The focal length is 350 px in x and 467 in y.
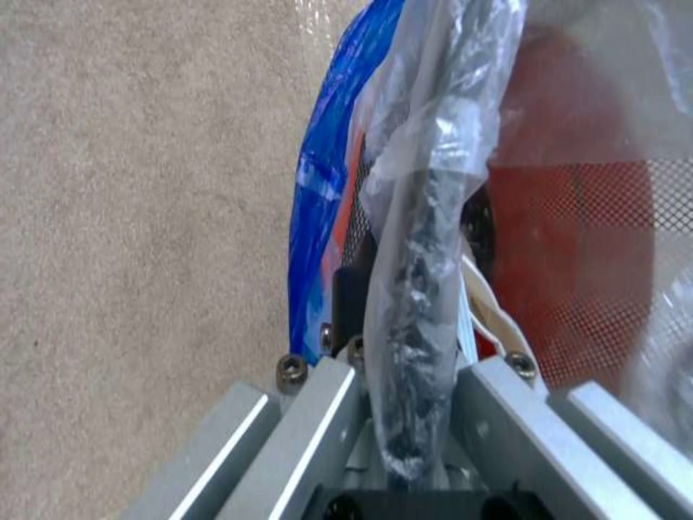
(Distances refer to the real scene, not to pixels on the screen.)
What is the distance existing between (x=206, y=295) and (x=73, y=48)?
0.21m

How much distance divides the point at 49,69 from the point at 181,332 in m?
0.22

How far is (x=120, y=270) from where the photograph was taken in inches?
13.14

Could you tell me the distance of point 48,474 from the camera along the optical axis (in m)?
0.30

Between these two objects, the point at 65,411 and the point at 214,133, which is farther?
the point at 214,133

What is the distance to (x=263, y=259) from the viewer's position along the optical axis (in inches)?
15.34

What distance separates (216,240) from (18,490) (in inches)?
8.86

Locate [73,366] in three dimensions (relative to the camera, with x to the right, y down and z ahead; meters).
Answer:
(-0.244, 0.072, 0.314)

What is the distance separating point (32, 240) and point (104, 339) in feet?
0.29

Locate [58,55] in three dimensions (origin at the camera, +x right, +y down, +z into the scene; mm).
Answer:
(-266, -143, 324)

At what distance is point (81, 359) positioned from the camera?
0.32 meters

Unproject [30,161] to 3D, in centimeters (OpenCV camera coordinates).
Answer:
(-28.0, -6.6, 31.1)

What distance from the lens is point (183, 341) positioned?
352 millimetres

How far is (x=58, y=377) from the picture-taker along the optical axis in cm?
30.9

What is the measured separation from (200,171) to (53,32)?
155mm

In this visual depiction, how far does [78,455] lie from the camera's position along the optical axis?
31.1 cm

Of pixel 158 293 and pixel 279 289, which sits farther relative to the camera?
pixel 279 289

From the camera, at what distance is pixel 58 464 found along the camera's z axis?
1.001 ft

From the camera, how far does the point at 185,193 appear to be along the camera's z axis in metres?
0.36

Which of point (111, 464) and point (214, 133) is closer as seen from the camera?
point (111, 464)

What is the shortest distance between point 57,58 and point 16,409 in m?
0.24
